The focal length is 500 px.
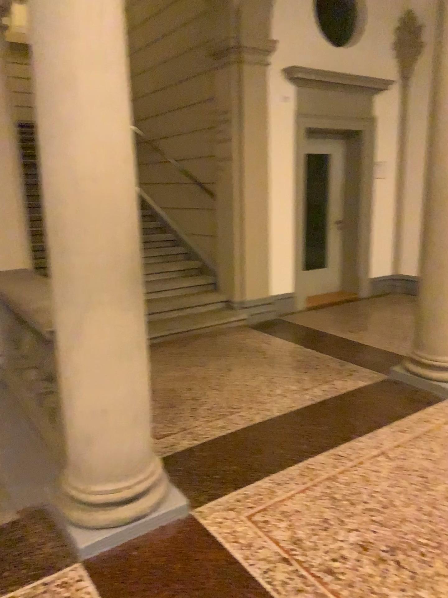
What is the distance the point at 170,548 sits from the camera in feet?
6.88

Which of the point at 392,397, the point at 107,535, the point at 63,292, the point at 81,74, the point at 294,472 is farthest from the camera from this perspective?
the point at 392,397

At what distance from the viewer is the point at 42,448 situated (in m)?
2.89

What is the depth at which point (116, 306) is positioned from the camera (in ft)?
6.80

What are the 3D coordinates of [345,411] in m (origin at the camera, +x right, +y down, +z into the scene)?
(0.82, 0.80, 3.33)

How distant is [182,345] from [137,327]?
2.67 m

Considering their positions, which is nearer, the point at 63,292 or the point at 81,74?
the point at 81,74

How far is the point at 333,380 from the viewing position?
3.87m

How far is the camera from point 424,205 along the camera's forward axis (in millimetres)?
3590

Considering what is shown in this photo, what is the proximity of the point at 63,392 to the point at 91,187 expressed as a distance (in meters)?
0.87

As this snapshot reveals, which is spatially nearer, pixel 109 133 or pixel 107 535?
pixel 109 133

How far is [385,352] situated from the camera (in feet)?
14.1

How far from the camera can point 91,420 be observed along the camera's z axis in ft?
6.92

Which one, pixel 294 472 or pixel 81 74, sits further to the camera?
pixel 294 472

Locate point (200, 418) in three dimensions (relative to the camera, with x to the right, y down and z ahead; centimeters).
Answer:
(-15, 83, 329)

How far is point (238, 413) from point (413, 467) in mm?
1161

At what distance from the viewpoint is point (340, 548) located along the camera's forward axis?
206 cm

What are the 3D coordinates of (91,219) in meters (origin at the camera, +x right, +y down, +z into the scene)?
(-0.52, -0.29, 1.96)

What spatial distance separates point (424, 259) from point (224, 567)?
2.60 meters

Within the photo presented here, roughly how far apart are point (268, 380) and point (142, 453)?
5.93ft

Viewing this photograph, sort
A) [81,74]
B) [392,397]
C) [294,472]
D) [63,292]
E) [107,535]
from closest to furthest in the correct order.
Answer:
[81,74] → [63,292] → [107,535] → [294,472] → [392,397]

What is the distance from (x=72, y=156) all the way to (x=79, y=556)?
5.36 ft

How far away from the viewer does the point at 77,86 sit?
1849mm
